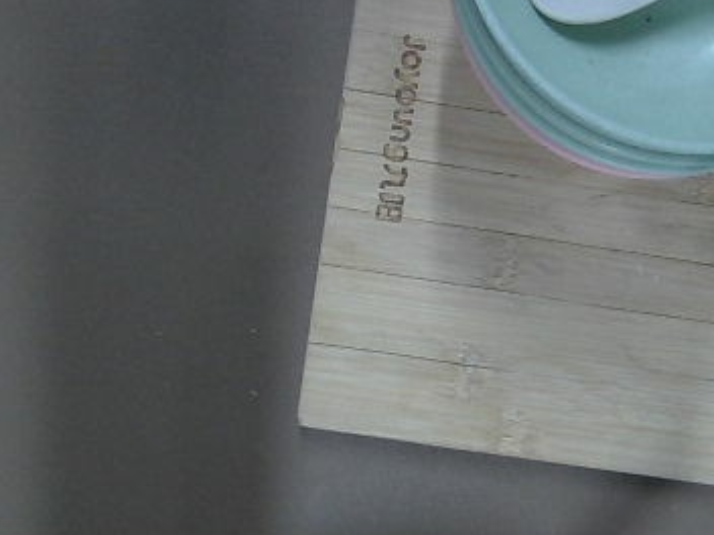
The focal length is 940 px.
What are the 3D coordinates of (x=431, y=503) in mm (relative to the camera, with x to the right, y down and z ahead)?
(30, 96, 378)

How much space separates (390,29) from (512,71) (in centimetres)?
11.1

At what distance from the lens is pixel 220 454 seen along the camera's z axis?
0.384 meters

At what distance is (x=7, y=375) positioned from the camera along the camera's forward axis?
0.389 metres

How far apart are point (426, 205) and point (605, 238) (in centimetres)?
7.0

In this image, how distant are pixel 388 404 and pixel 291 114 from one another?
0.120m

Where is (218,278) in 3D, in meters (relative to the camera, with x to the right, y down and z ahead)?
(-0.055, 0.005, 0.381)

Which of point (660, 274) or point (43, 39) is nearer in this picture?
point (660, 274)

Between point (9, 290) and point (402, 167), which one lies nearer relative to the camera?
point (402, 167)

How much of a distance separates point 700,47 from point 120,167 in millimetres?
223

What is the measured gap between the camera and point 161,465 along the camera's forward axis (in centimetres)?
38.6

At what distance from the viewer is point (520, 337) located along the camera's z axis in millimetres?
357

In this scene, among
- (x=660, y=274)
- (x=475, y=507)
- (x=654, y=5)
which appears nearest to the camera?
(x=654, y=5)

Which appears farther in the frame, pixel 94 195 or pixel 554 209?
pixel 94 195

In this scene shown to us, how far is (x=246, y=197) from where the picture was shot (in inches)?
14.90

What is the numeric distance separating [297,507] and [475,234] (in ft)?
0.436

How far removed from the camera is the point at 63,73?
1.253ft

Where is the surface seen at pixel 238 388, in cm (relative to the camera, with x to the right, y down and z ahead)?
(-4.7, 4.9, 38.2)

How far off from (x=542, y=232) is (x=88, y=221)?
17.9 cm

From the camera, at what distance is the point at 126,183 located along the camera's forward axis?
1.253 feet

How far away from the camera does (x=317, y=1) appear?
14.69 inches

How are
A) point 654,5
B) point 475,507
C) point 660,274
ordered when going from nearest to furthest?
point 654,5
point 660,274
point 475,507

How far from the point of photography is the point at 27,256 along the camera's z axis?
386 mm
